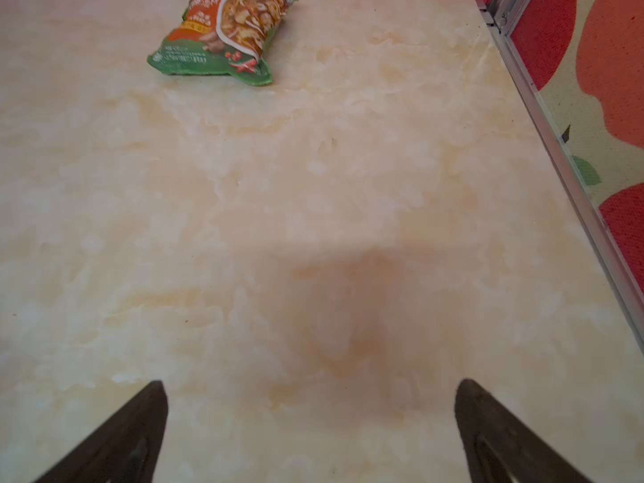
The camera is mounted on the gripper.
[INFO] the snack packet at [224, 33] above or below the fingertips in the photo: above
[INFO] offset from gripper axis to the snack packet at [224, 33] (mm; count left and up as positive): +79, +116
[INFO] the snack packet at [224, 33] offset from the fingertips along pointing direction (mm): 259
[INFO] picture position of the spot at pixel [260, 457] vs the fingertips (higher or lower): lower
